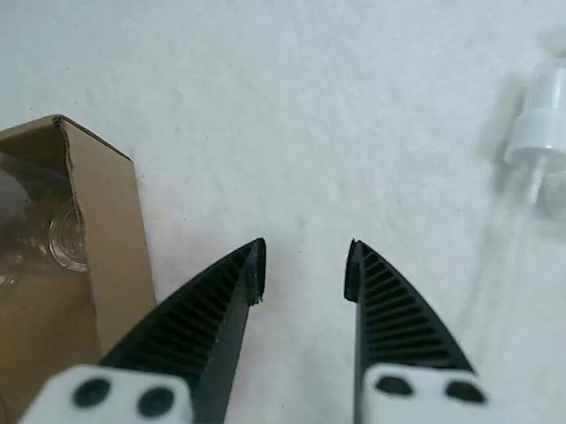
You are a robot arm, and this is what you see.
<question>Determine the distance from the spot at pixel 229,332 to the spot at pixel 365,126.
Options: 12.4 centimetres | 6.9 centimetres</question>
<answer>12.4 centimetres</answer>
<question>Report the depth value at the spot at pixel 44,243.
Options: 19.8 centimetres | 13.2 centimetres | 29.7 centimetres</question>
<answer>19.8 centimetres</answer>
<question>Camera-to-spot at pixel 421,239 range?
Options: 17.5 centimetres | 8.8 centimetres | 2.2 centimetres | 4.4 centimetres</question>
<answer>17.5 centimetres</answer>
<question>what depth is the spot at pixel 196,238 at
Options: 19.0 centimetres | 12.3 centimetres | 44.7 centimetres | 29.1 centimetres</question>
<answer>19.0 centimetres</answer>
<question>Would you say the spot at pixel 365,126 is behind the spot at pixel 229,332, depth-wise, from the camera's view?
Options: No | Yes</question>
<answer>Yes</answer>
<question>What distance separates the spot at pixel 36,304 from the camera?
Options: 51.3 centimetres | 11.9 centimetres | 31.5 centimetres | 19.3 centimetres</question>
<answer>19.3 centimetres</answer>
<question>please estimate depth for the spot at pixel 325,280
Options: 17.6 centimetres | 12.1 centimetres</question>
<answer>17.6 centimetres</answer>
